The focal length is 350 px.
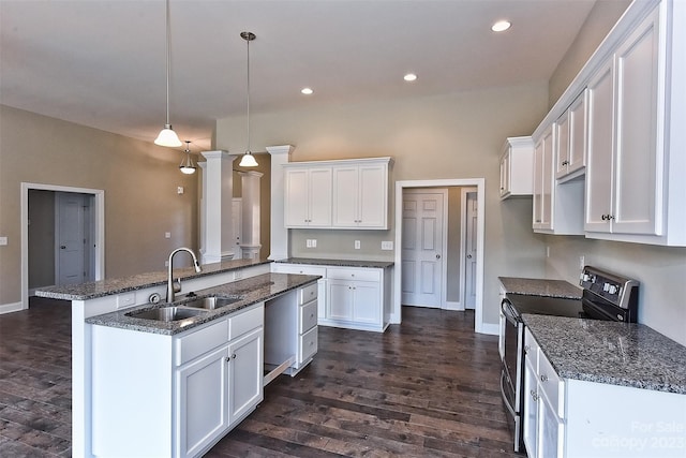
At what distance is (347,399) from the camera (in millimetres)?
2852

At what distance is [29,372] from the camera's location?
331cm

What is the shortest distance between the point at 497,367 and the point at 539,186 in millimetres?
1796

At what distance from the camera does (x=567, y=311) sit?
2.42 meters

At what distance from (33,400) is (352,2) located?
4.01m

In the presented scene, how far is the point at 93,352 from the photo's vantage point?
6.64 feet

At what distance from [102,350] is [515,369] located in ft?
8.20

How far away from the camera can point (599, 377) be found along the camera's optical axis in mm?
1317

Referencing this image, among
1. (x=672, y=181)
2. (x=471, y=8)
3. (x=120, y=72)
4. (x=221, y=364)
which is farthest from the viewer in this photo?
(x=120, y=72)

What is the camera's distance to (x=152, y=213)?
766 cm

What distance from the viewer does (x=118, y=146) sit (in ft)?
22.7

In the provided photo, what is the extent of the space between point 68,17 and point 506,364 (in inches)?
177

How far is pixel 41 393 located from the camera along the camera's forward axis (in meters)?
2.92

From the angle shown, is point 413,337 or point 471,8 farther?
point 413,337

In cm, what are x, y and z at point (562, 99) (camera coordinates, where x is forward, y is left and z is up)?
(239, -148, 87)

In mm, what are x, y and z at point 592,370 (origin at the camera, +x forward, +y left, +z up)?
(1354, -951, -540)

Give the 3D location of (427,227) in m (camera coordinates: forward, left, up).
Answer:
(6.04, -1.43, 0.02)

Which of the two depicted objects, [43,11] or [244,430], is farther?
[43,11]

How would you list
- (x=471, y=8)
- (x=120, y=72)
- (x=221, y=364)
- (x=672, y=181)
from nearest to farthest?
(x=672, y=181) < (x=221, y=364) < (x=471, y=8) < (x=120, y=72)

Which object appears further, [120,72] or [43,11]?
[120,72]

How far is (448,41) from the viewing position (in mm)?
3361

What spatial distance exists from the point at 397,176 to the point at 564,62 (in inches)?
88.6

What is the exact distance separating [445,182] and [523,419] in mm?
3202
